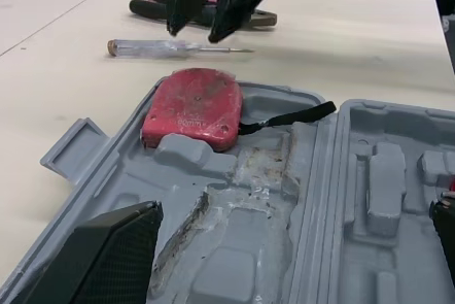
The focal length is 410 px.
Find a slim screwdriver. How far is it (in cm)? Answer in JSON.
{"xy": [175, 48], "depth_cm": 36.6}
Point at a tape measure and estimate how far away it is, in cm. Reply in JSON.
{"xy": [193, 108], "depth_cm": 26.1}
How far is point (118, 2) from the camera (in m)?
0.467
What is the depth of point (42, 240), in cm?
18.3
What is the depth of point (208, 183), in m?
0.231
